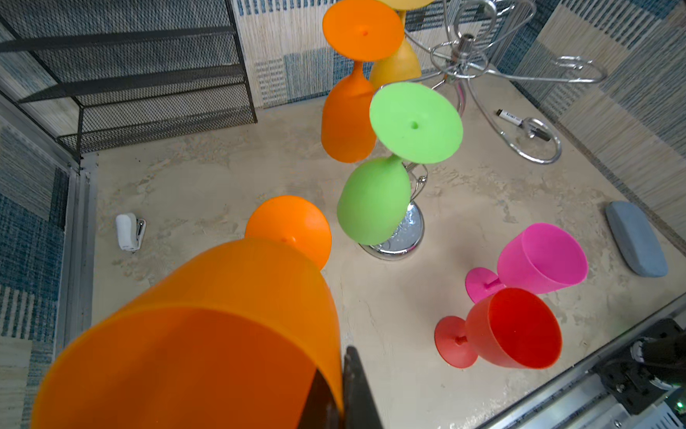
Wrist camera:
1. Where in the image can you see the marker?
(510, 118)
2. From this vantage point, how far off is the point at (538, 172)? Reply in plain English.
The point at (538, 172) sits 64.3 centimetres from the camera.
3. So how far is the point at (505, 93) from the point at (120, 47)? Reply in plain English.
The distance of the point at (505, 93) from the point at (120, 47) is about 94.0 centimetres.
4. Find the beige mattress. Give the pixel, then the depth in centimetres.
There isn't a beige mattress in this view.
